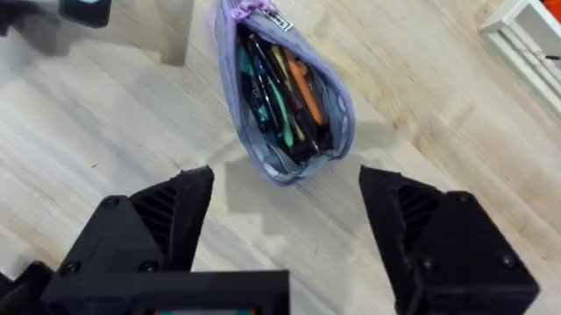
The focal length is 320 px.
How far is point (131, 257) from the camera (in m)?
0.114
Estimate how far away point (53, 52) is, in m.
0.366
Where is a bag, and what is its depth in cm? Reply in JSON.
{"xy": [282, 96], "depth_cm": 35.2}
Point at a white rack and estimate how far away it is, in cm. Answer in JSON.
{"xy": [526, 35], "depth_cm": 38.2}
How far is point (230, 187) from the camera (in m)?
0.392
